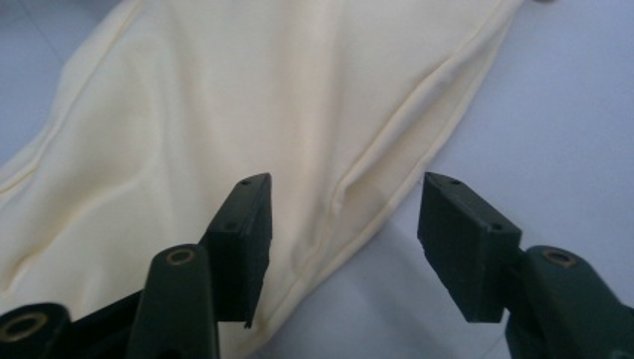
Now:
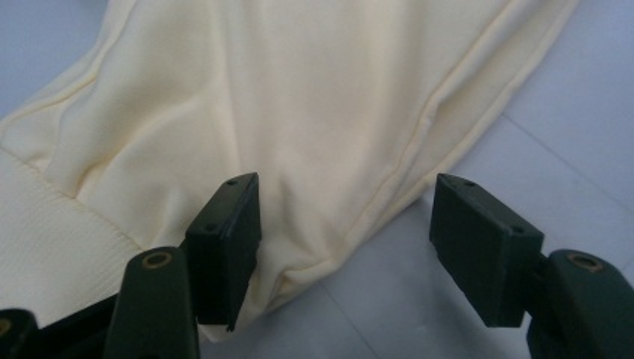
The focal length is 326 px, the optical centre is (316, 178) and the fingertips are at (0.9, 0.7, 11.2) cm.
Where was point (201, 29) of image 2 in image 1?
[140, 111]
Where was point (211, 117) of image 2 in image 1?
[147, 195]
